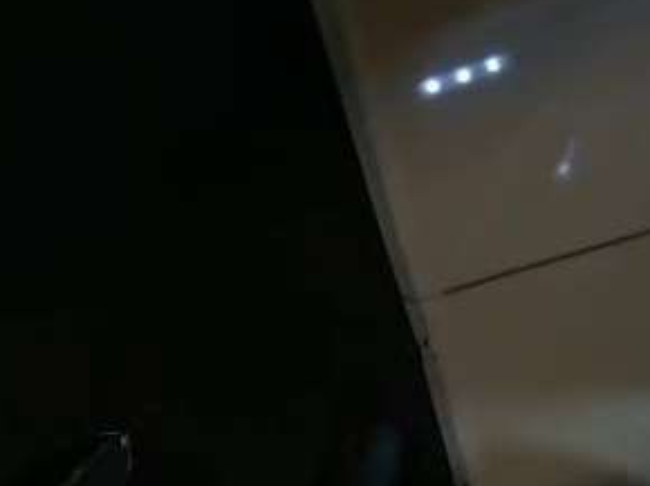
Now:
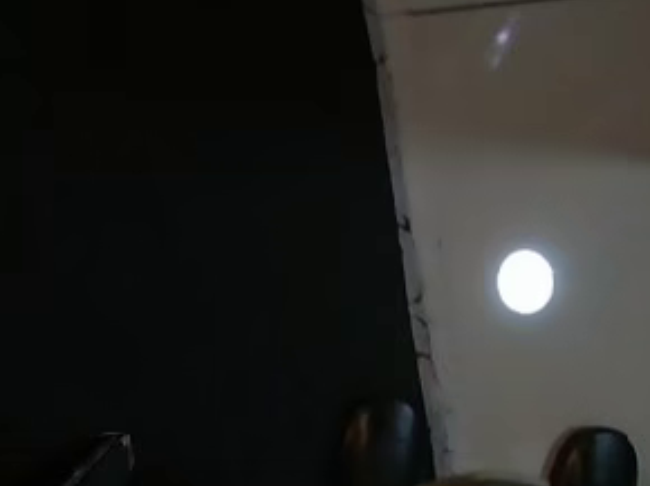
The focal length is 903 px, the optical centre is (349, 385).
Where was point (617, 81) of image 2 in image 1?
out of view
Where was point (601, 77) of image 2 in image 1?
[640, 317]
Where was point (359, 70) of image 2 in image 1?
[402, 352]
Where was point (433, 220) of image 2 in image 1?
[489, 477]
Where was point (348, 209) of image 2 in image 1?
[406, 480]
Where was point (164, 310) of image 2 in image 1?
out of view
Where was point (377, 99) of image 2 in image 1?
[422, 375]
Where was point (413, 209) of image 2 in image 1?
[469, 469]
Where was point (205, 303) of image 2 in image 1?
out of view
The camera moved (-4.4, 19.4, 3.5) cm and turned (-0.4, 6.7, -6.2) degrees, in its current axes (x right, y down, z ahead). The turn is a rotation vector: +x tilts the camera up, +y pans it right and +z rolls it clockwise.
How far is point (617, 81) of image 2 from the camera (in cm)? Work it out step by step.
Same point in image 1: out of view, so can't triangulate
Depth ≈ 67.4 cm
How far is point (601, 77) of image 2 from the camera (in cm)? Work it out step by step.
Same point in image 1: (640, 317)
Lens distortion: small
Without the rotation = (640, 317) rotated by (0.4, -6.7, 6.2) degrees = (533, 338)
Disparity in y = 338 - 77 = 261 px
Pixels from centre = 338 - 385 = -47 px
Depth = (focal length · move down - pixels from centre · move ahead) / disparity = (903 · 19.4 - (-47) · 3.5) / 261 = (17518.2 - (-164.5)) / 261 = 17682.7 / 261 = 67.7 cm
